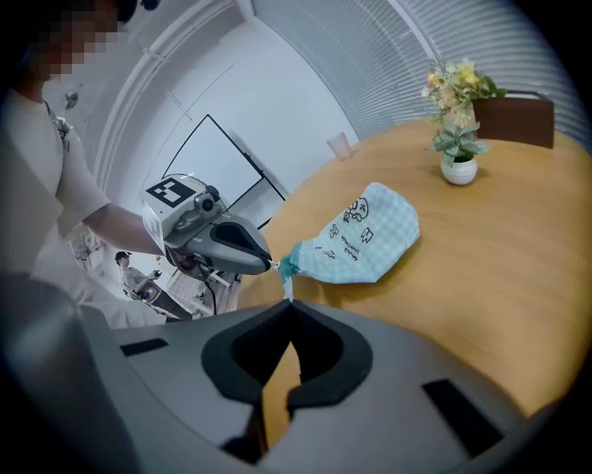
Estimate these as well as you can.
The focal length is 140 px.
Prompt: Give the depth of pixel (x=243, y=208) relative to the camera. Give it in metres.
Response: 1.799 m

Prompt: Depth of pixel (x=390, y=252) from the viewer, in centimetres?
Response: 14.7 cm

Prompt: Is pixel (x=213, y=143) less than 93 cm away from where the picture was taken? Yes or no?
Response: no

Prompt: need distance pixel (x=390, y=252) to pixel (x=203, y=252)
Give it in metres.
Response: 0.220 m

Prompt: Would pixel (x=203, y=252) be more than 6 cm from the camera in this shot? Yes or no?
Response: yes

